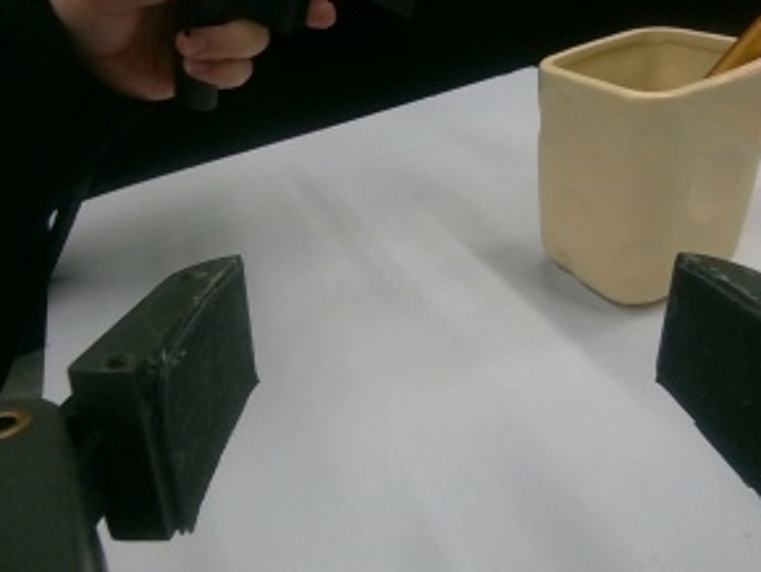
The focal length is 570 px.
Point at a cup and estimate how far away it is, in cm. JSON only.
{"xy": [652, 143], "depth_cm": 23.0}
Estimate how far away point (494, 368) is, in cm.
27.0
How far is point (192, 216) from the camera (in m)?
0.443
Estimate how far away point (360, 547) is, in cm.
20.7
